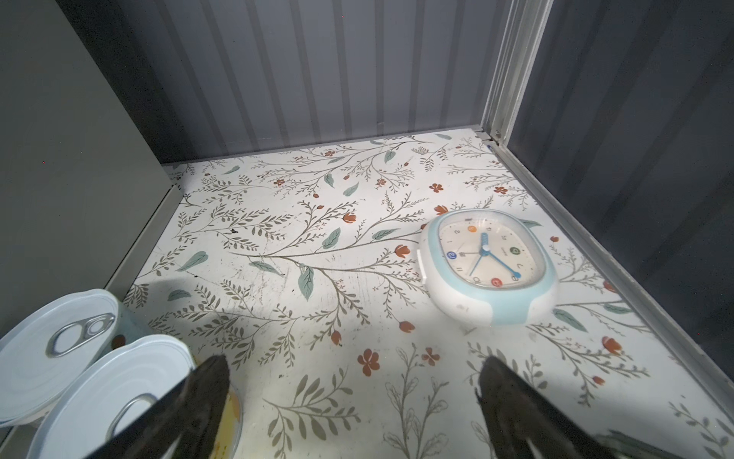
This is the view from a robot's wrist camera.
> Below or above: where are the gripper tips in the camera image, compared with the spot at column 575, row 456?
above
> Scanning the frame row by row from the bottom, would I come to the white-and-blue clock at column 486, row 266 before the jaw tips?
no
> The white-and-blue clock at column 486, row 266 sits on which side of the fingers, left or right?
right
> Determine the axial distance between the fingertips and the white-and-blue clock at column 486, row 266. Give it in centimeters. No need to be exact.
~11 cm
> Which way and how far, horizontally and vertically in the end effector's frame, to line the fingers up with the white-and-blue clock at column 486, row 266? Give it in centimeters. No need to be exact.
right 11 cm; down 3 cm
